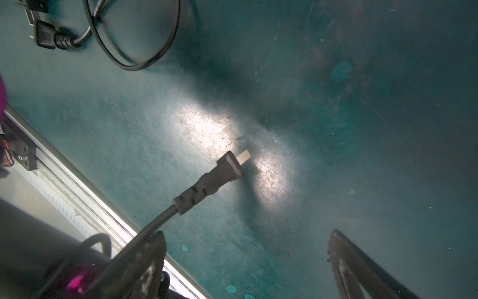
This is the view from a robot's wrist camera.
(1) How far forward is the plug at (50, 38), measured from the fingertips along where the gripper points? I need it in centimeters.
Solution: about 17.7 centimeters
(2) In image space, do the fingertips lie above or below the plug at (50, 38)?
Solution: below
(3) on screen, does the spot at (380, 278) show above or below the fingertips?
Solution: below
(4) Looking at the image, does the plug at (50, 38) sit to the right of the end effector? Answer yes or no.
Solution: no
